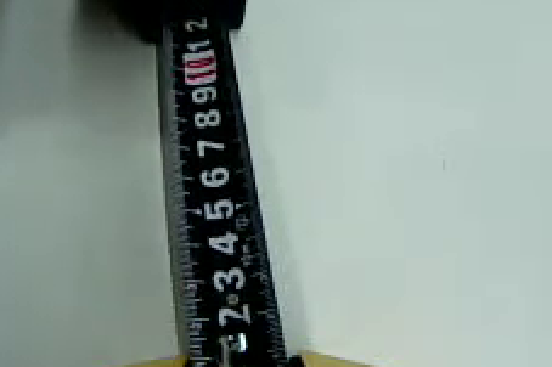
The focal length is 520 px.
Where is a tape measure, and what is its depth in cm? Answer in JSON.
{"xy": [227, 309], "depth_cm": 12.2}
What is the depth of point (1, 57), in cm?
19.4
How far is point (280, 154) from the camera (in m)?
0.16
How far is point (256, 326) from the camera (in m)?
0.12
